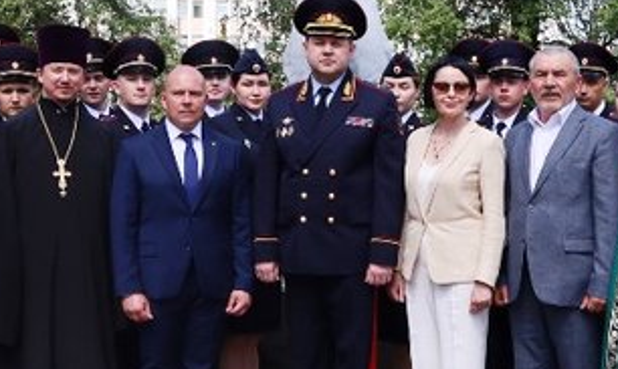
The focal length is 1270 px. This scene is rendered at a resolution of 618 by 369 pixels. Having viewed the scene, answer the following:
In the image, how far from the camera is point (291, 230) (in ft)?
20.6

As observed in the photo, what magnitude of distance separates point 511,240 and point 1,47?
10.4ft

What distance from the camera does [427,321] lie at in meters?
6.27

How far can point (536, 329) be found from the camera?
20.1ft

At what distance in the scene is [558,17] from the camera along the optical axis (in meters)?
27.7

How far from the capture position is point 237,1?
3446 centimetres

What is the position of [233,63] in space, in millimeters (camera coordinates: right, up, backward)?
(-502, 804, -8426)

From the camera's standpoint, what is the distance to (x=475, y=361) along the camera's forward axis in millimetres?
6149

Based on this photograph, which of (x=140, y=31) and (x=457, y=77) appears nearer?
(x=457, y=77)

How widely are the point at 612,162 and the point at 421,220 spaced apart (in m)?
0.97

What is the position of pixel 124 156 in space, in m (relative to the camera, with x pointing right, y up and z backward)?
(-0.92, 0.14, -6.41)

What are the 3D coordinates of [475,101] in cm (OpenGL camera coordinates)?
(101, 50, -768)

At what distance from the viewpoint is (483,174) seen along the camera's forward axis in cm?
602

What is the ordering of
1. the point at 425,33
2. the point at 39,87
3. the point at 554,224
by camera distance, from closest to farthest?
the point at 554,224 → the point at 39,87 → the point at 425,33

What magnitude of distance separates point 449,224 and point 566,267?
1.93 ft

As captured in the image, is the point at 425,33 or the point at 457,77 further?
the point at 425,33

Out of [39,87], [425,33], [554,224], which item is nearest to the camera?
[554,224]

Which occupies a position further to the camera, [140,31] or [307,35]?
[140,31]

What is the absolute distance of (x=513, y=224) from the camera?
240 inches

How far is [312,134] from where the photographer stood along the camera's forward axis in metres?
6.25

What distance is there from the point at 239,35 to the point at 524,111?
2746cm

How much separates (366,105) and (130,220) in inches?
51.3

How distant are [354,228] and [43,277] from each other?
1600 mm
